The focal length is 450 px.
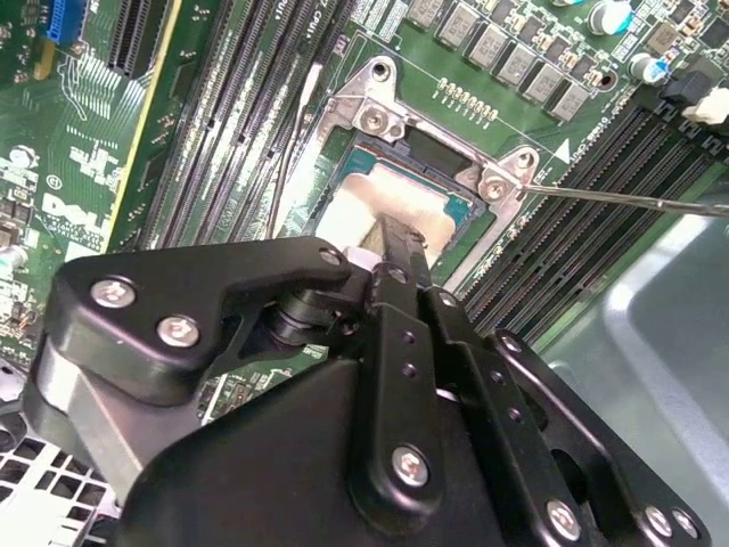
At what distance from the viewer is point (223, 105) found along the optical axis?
0.143m

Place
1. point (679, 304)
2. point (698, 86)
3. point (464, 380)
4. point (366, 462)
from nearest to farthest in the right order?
point (366, 462)
point (464, 380)
point (698, 86)
point (679, 304)

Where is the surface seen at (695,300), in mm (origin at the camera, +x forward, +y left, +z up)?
(151, -113, -10)

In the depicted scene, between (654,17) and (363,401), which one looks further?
(654,17)

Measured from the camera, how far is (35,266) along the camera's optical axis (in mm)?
178

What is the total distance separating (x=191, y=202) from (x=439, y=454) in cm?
12.8

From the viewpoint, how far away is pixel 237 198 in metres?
0.160

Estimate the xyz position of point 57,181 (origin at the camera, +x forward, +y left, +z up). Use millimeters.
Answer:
(159, 109, 32)

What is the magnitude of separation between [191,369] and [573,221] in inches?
5.59

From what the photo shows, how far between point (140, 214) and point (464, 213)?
0.363 feet

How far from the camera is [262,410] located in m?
0.068

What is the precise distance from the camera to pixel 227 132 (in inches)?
5.80

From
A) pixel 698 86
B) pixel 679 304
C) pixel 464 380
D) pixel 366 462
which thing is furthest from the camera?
pixel 679 304

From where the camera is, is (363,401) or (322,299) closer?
(363,401)

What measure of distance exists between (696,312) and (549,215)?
5.7cm

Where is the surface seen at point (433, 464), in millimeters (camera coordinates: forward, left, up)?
(66, -10, -28)

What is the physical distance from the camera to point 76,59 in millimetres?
138

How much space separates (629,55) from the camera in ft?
0.443

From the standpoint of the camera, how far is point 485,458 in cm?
7.8

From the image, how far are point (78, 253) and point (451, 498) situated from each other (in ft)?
0.557

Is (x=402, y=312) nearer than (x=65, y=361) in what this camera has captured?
No

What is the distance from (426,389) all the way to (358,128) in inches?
3.65

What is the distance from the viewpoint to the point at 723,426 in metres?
0.125
